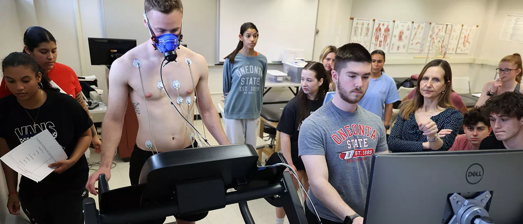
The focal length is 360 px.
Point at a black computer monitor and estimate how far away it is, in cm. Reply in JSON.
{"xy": [108, 49], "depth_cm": 380.6}
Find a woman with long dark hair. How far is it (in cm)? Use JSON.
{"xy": [244, 87], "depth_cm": 307.7}
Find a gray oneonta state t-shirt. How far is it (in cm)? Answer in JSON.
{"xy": [343, 152], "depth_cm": 154.9}
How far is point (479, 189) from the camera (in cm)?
109.2
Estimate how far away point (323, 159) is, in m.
1.515
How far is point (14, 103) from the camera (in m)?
1.753
